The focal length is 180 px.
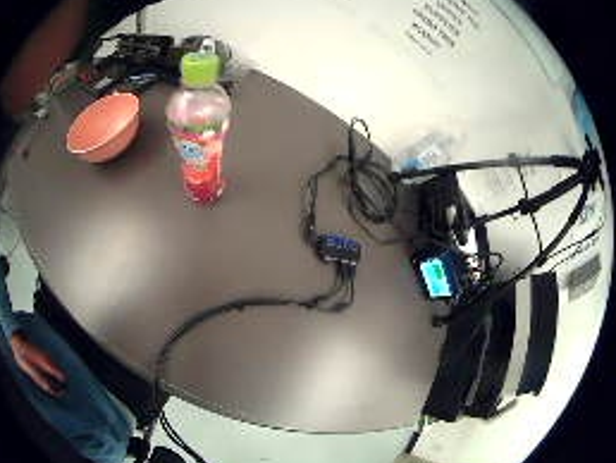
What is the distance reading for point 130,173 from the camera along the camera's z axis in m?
0.207

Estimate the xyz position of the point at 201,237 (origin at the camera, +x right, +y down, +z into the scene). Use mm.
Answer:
(-162, 8, 247)

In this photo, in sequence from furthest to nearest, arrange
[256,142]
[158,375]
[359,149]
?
[359,149] → [256,142] → [158,375]

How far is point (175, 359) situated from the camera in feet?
0.582

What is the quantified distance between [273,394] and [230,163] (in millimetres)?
415

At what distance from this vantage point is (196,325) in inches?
8.29

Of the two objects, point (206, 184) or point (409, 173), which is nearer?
point (206, 184)

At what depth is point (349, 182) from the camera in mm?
432

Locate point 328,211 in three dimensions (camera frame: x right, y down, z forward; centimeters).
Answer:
(4.3, -4.2, 37.5)

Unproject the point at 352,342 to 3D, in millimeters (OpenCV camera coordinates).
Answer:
(90, 213, 310)

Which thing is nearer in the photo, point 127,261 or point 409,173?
point 127,261

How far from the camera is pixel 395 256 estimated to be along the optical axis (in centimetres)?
42.9

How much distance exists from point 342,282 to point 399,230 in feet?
0.829

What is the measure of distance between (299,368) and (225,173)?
36.7 centimetres

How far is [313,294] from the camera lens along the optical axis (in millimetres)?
304

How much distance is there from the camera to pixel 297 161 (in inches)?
14.91

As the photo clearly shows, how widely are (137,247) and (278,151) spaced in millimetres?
319

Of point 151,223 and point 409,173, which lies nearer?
point 151,223

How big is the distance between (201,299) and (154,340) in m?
0.099

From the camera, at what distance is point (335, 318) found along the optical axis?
0.311 m

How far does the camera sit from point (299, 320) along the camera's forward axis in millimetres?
281

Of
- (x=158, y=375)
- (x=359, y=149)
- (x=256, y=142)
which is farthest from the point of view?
(x=359, y=149)

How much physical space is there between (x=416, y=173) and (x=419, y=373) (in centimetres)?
55.8
